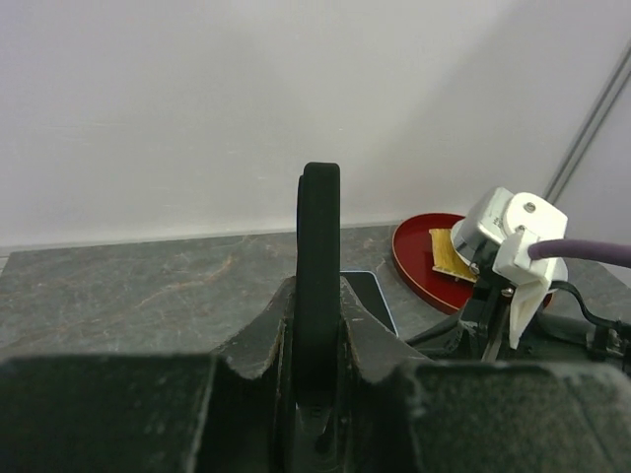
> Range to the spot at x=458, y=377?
about 3 cm
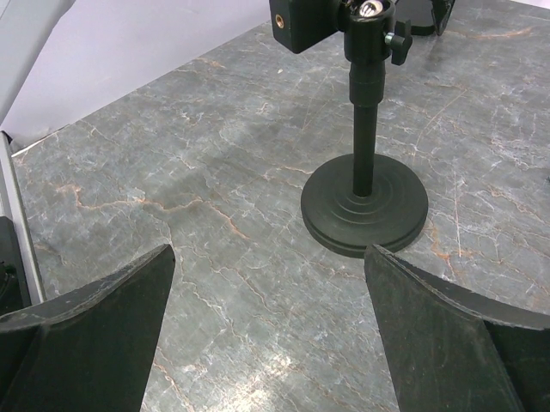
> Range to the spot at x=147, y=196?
about 37 cm
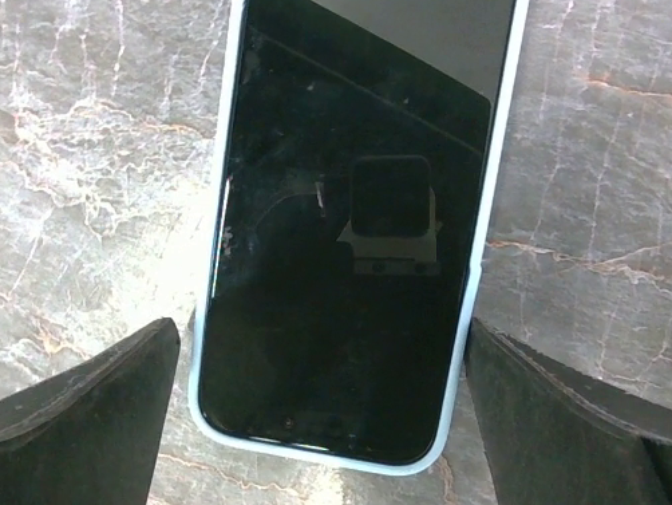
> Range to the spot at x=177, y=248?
about 16 cm
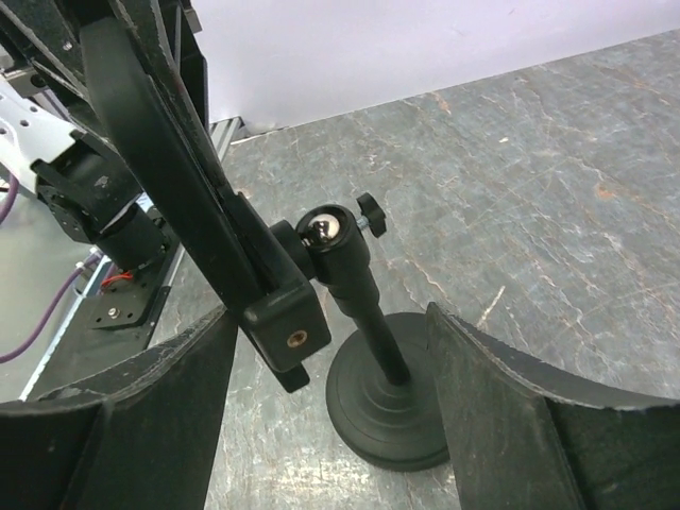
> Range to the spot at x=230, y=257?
about 12 cm
